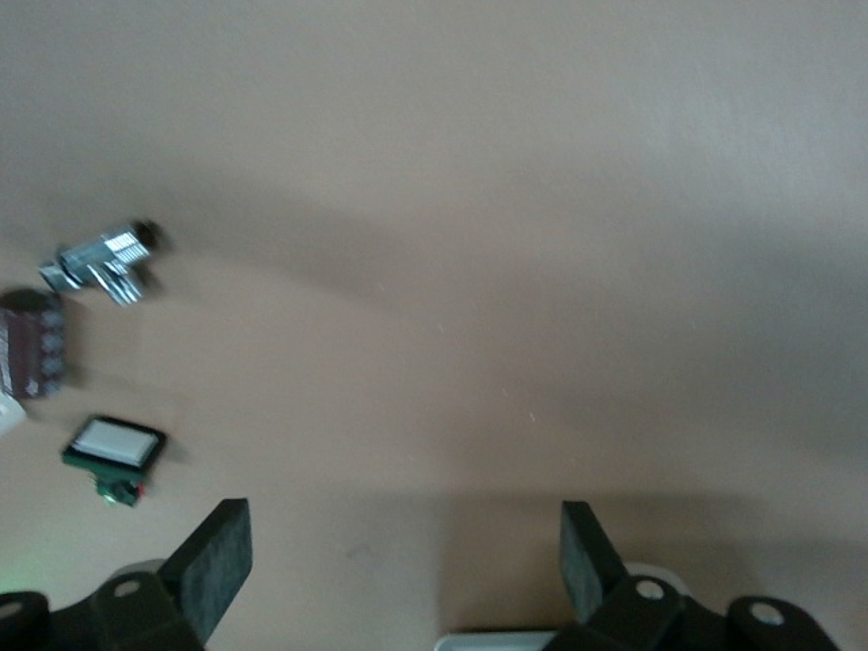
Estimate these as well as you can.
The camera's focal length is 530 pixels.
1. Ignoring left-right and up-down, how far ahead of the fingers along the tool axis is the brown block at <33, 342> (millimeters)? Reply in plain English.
Along where the gripper points, the separation between its tips and the brown block at <33, 342> is 133 millimeters.
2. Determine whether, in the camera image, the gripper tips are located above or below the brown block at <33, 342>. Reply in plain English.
The gripper tips appear below the brown block at <33, 342> in the camera image.
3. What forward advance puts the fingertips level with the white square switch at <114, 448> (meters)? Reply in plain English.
Ignoring sideways offset, the white square switch at <114, 448> is ahead of the fingertips along the tool axis by 0.160 meters.
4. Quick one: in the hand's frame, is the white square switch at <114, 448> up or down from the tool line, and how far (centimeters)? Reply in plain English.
In the gripper's frame, the vertical correction needed to align with the white square switch at <114, 448> is 2.5 centimeters down.
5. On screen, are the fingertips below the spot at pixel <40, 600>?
No.
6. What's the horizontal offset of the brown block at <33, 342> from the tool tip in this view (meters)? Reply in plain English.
To line the gripper up with the brown block at <33, 342>, it needs to move 0.218 meters to the left.
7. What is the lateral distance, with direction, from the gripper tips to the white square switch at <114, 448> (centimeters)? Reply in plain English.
The left-right offset of the white square switch at <114, 448> with respect to the end effector is 19.3 centimeters to the left.
